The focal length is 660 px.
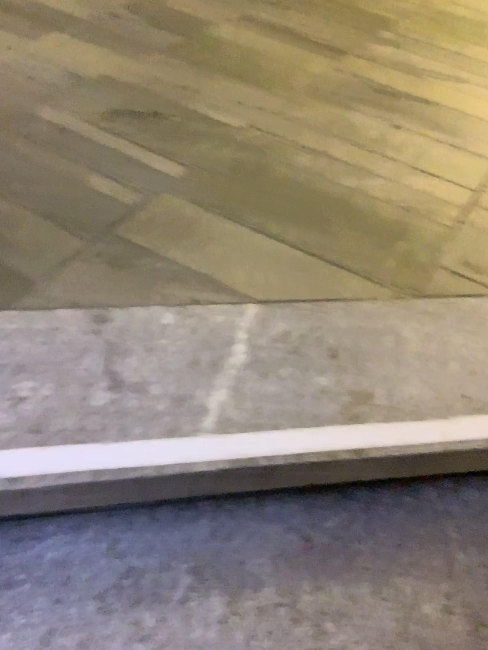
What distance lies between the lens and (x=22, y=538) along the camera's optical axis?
1.03 m

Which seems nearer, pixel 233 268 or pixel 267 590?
pixel 267 590

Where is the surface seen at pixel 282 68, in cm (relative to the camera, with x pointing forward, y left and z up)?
(213, -13, 83)

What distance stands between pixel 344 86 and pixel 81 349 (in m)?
1.40

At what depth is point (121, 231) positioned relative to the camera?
54.0 inches

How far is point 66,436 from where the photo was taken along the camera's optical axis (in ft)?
3.25

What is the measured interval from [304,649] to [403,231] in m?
0.92

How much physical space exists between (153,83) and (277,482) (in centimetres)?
130

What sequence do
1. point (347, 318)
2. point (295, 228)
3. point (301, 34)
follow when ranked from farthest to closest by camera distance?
point (301, 34)
point (295, 228)
point (347, 318)

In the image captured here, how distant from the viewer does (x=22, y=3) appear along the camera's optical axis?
2.20m

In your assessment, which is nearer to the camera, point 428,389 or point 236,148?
point 428,389

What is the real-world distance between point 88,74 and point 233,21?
75 centimetres

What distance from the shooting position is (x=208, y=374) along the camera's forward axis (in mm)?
1119

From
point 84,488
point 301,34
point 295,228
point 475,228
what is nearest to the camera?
point 84,488

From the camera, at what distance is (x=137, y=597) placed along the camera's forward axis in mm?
985

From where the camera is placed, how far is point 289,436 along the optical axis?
1047mm

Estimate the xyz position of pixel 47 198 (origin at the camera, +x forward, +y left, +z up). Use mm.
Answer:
(1420, 424, 274)

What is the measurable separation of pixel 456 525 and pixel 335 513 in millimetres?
213

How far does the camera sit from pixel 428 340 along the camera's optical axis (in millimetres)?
1265

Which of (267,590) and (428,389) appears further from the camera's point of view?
(428,389)

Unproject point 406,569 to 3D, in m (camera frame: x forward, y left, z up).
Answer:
(1.08, -0.26, -0.40)

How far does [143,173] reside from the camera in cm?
155

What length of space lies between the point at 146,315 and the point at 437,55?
6.00 feet
